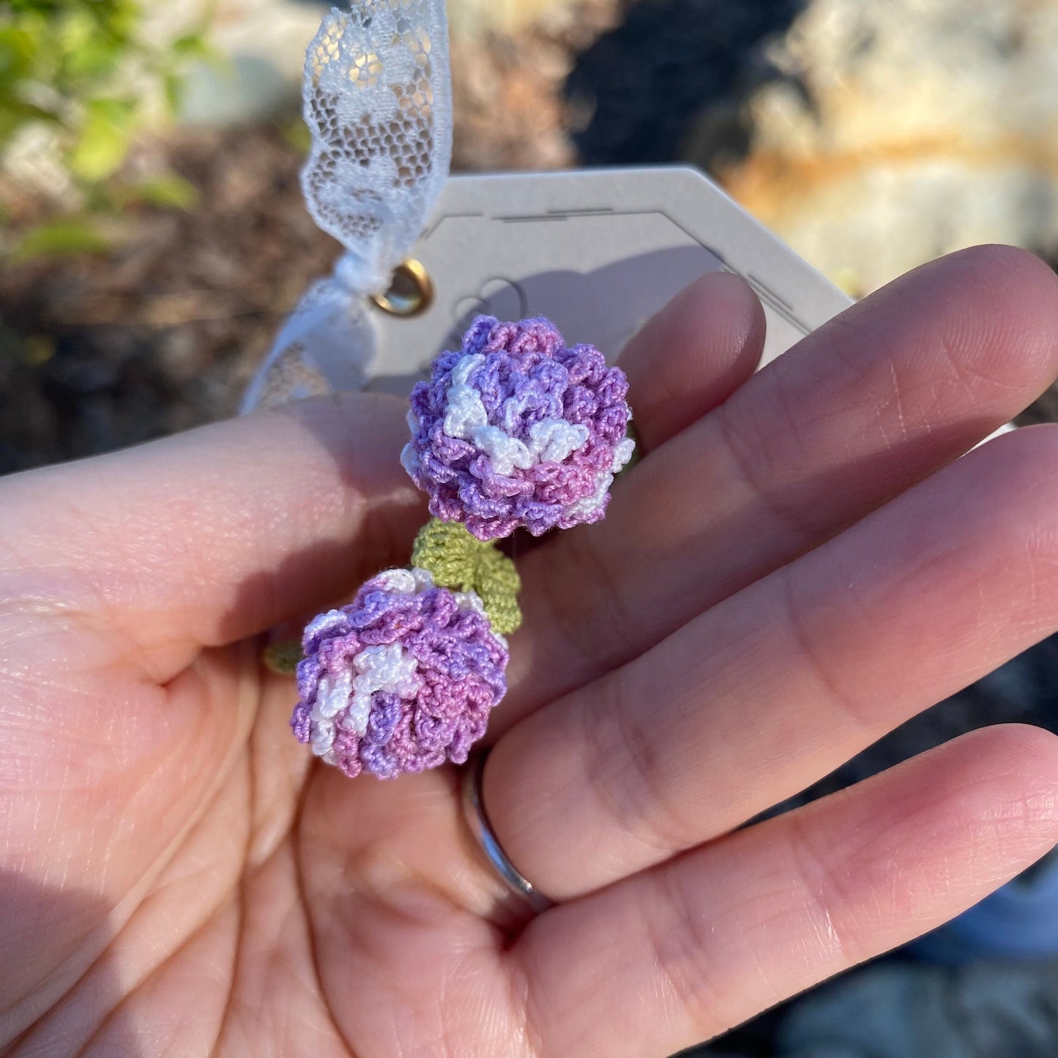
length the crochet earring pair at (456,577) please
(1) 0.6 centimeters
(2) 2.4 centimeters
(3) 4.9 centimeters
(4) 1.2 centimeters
(3)
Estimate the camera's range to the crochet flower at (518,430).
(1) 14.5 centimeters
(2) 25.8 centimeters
(1)
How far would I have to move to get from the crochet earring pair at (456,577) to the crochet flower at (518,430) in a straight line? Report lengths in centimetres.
2.2 centimeters
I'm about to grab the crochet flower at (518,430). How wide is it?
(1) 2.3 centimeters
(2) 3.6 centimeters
(1)
